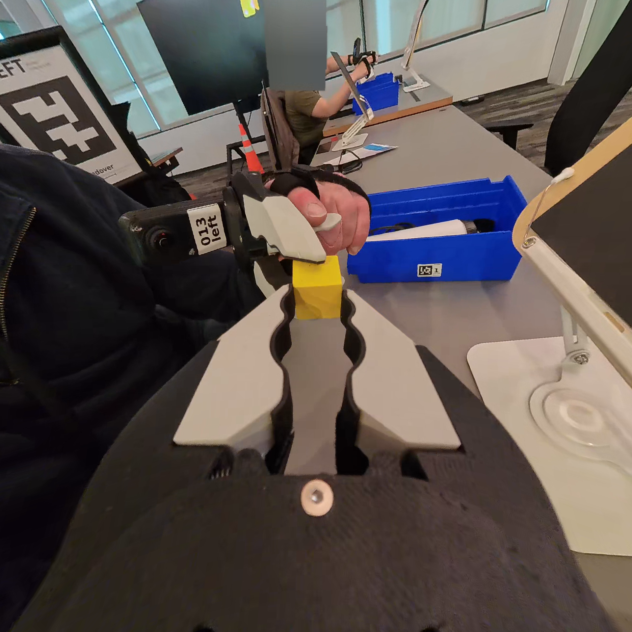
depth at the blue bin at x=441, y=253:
44.7 centimeters
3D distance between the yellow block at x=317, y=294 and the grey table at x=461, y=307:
39.5 centimeters
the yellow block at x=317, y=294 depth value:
13.4 centimeters
